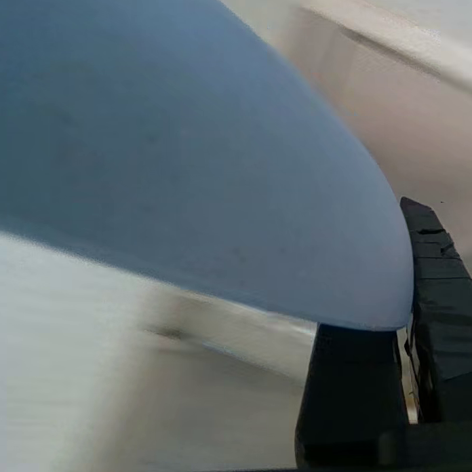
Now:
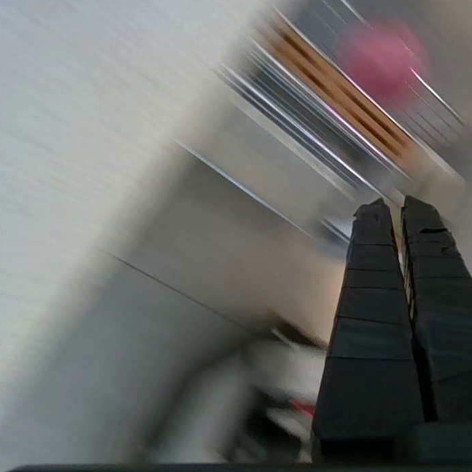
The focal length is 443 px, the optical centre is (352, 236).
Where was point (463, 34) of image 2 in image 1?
[428, 171]
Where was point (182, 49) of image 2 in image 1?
[71, 343]
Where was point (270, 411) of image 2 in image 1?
out of view
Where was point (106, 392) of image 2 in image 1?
out of view
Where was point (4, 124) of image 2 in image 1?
out of view
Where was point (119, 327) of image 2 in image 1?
out of view
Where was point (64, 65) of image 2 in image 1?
out of view
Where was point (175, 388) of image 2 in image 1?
out of view
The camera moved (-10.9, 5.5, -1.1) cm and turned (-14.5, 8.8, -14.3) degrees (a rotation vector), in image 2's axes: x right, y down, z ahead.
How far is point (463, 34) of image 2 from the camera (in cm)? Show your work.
Same point in image 1: (428, 171)
Lens distortion: small
With the camera's turn undone = (428, 171) rotated by (14.5, -8.8, 14.3) degrees = (391, 67)
Disparity in x = 391 - 463 = -72 px
Pixels from centre = 391 - 352 = 39 px
Depth = (focal length * move right - pixels from centre * move ahead) / disparity = (443 * (-10.9) - 39 * (-1.1)) / (-72) = (-4828.7 - (-42.9)) / (-72) = -4785.8 / (-72) = 66.5 cm
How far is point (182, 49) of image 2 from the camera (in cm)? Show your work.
Same point in image 1: (71, 343)
Lens distortion: small
With the camera's turn undone = (71, 343) rotated by (14.5, -8.8, 14.3) degrees = (-38, 146)
Disparity in x = -38 - 182 = -220 px
Pixels from centre = -38 - 352 = -390 px
Depth = (focal length * move right - pixels from centre * move ahead) / disparity = (443 * (-10.9) - (-390) * (-1.1)) / (-220) = (-4828.7 - 429) / (-220) = -5257.7 / (-220) = 23.9 cm
